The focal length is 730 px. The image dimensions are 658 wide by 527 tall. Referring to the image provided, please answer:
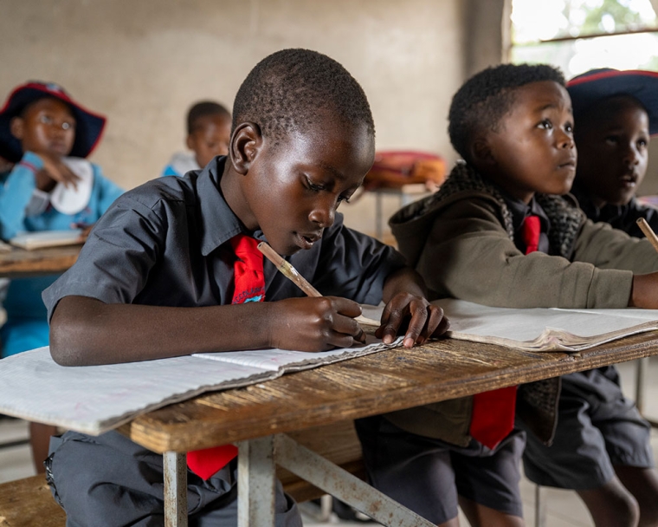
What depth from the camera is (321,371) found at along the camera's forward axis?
0.89 m

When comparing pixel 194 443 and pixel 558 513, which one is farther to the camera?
pixel 558 513

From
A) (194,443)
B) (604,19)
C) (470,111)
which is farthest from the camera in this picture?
(604,19)

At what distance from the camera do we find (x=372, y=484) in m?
1.47

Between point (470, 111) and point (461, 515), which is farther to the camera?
point (461, 515)

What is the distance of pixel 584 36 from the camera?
5.16 m

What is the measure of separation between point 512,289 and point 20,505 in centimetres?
92

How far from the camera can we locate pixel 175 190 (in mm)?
1146

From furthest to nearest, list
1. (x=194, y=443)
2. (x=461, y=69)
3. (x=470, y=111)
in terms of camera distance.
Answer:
(x=461, y=69) → (x=470, y=111) → (x=194, y=443)

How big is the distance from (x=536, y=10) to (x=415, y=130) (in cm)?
129

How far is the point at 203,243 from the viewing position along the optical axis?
3.73ft

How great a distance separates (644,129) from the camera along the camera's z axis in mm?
1813

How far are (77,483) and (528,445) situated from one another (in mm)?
1180

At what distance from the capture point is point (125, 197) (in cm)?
110

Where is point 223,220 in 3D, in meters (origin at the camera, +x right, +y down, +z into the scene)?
(-0.17, -0.07, 1.15)

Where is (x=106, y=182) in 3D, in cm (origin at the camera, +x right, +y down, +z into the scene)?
(-91, -33, 301)

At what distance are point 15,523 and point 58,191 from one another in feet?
6.34

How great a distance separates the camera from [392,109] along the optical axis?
5953 mm

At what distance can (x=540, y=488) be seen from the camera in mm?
1892

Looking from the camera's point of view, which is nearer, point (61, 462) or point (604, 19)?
point (61, 462)

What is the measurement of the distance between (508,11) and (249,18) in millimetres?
2119

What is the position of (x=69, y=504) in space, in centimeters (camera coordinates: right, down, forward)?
(-35, 33, 99)

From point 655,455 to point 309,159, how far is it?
7.93 ft
